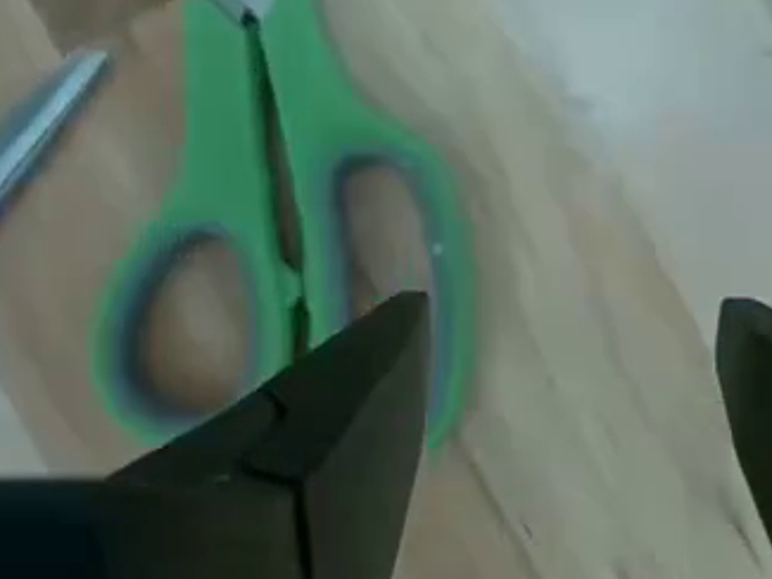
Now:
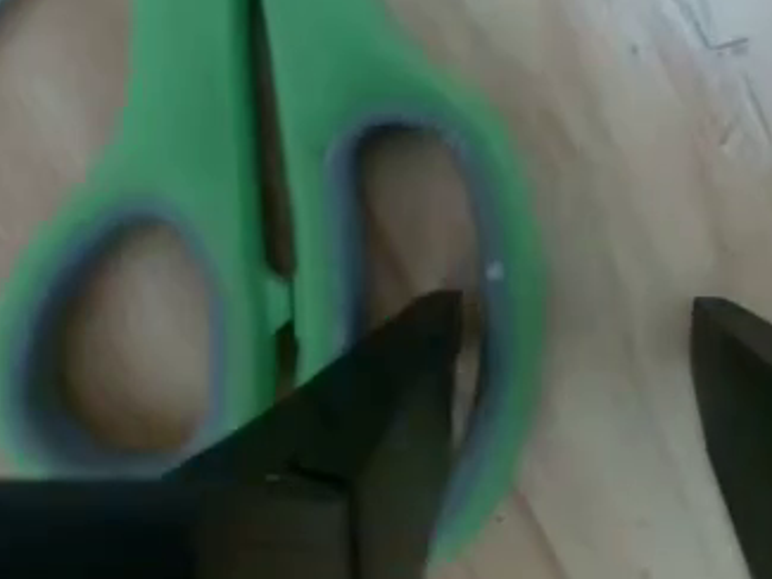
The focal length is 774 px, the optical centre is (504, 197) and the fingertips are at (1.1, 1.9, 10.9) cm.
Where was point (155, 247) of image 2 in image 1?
[207, 253]
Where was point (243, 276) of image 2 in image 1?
[268, 266]
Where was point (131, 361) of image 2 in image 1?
[196, 337]
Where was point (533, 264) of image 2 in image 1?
[461, 251]
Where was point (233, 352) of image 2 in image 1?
[266, 324]
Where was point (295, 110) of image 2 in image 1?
[296, 153]
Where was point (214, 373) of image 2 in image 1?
[254, 337]
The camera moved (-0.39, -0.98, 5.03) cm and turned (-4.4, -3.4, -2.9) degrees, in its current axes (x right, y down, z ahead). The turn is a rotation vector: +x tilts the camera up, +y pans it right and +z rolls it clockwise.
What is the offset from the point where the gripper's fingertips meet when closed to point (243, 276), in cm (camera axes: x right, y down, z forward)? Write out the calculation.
Match in image 1: (268, 266)
Lens distortion: small
Corrected for the turn = (268, 266) rotated by (4.4, 3.4, 2.9) degrees = (316, 195)
Shift in y = 195 − 276 = -81 px
Pixels from centre = 195 − 197 = -2 px
Depth = (focal length × move down − pixels from centre × move ahead) ÷ shift = (774 × (-0.98) − (-2) × 5.03) ÷ (-81) = (-758.52 − (-10.06)) ÷ (-81) = -748.46 ÷ (-81) = 9.2 cm
Right of the camera = (x − centre x) × depth ÷ focal length = (243 − 504) × 9.2 ÷ 774 = -3.1 cm
Down from the camera = (y − centre y) × depth ÷ focal length = (276 − 197) × 9.2 ÷ 774 = 0.9 cm
From the fingertips = (right, down, depth) − fingertips = (-3.1, 0.9, 9.2) − (1.1, 1.9, 10.9) = (-4.2, -1.0, -1.7) cm
Between the fingers? maybe
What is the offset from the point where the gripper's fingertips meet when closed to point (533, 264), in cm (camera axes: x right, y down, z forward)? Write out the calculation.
Match in image 1: (461, 251)
Lens distortion: small
Corrected for the turn = (461, 251) rotated by (4.4, 3.4, 2.9) degrees = (506, 190)
Shift in y = 190 − 264 = -74 px
Pixels from centre = 190 − 197 = -7 px
Depth = (focal length × move down − pixels from centre × move ahead) ÷ shift = (774 × (-0.98) − (-7) × 5.03) ÷ (-74) = (-758.52 − (-35.21)) ÷ (-74) = -723.31 ÷ (-74) = 9.8 cm
Right of the camera = (x − centre x) × depth ÷ focal length = (533 − 504) × 9.8 ÷ 774 = 0.4 cm
Down from the camera = (y − centre y) × depth ÷ focal length = (264 − 197) × 9.8 ÷ 774 = 0.8 cm
From the fingertips = (right, down, depth) − fingertips = (0.4, 0.8, 9.8) − (1.1, 1.9, 10.9) = (-0.7, -1.1, -1.1) cm
Between the fingers? maybe
